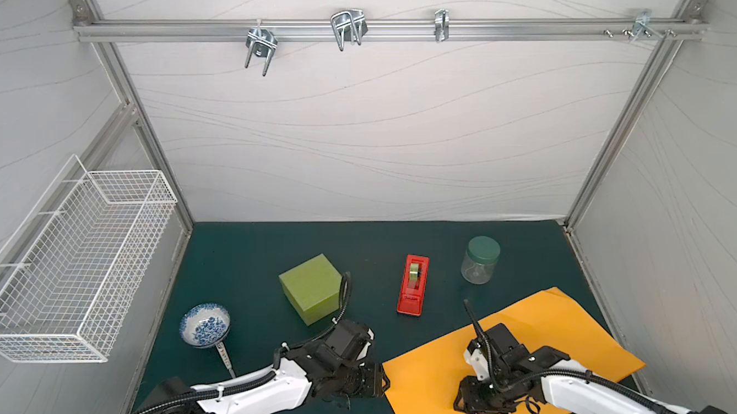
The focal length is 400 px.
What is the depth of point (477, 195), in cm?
121.7
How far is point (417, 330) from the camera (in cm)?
101.8
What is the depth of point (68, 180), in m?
0.760
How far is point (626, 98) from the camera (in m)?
0.993
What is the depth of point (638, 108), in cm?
96.5
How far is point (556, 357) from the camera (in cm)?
63.0
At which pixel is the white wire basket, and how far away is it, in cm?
(59, 287), 69.6 cm
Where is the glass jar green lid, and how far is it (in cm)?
(480, 255), 103.5 cm
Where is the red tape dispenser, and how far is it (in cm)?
(412, 300), 98.8 cm
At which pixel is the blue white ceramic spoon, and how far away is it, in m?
(203, 325), 0.998 m
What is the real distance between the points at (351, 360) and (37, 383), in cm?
53.8
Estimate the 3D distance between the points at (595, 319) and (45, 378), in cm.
117.9
